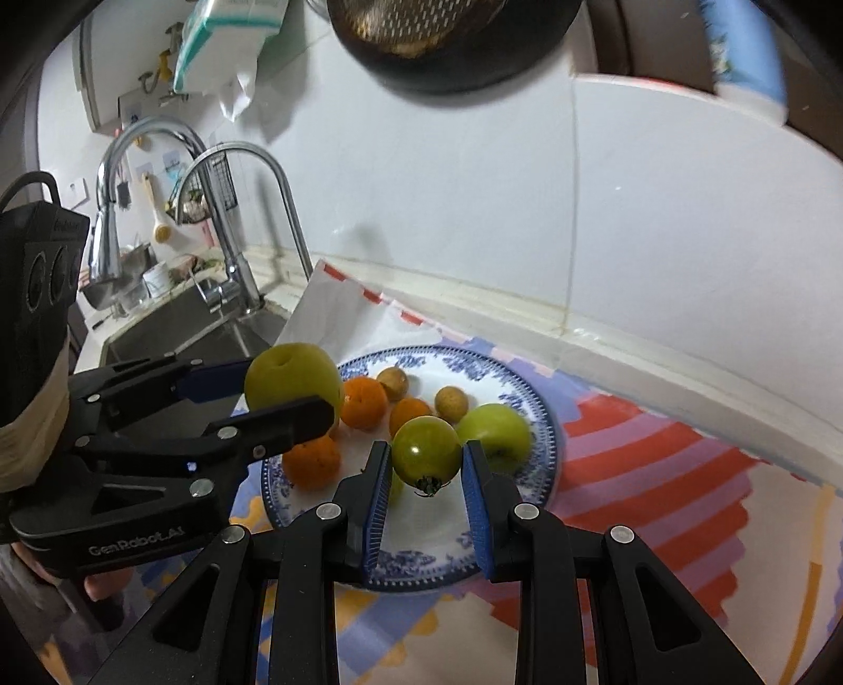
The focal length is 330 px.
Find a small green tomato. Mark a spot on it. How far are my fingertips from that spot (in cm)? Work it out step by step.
Where the fingertips would meet: pixel (429, 452), depth ~ 12.9 cm
Small green tomato: pixel (427, 450), depth ~ 11.2 cm
Ahead = object depth - fingertip depth = 11.2 - 12.9 = -1.7 cm
Right of the fingertips ~ -0.1 cm
Down from the fingertips ~ -0.5 cm
Total distance = sqrt(ahead**2 + right**2 + down**2) = sqrt((-1.7)**2 + (-0.1)**2 + (-0.5)**2) = 1.8 cm
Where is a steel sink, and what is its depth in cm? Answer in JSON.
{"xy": [174, 343], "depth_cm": 49.2}
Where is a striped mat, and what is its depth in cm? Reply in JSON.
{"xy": [658, 474], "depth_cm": 18.2}
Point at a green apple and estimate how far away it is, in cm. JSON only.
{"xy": [495, 437], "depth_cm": 18.4}
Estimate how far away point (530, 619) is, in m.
0.044
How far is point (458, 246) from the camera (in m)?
0.286
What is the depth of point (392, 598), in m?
0.150
